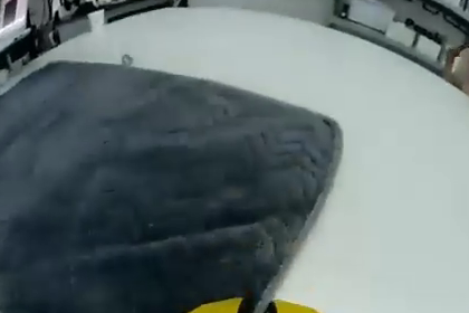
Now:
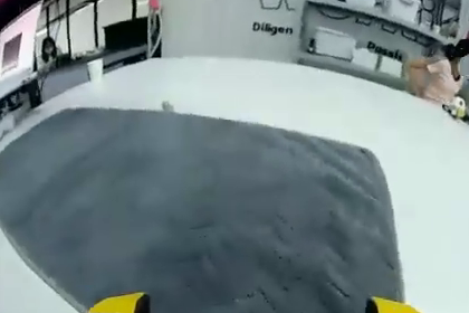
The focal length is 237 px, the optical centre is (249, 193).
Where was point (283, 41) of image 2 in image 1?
[316, 3]
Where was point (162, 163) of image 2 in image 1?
[76, 125]
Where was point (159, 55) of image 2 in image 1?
[185, 5]
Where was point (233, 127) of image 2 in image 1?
[172, 83]
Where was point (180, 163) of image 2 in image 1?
[89, 126]
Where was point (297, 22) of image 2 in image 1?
out of view
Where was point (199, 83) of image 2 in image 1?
[183, 33]
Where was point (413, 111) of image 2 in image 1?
[436, 93]
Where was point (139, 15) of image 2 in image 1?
out of view
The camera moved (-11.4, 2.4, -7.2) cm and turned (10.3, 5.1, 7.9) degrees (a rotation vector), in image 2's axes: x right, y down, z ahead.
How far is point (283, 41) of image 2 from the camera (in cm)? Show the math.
Match in image 1: (316, 3)
Lens distortion: too large to triangulate
Estimated depth ≈ 226.0 cm
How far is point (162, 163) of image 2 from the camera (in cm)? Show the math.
Match in image 1: (76, 125)
Lens distortion: too large to triangulate
Estimated depth ≈ 26.6 cm
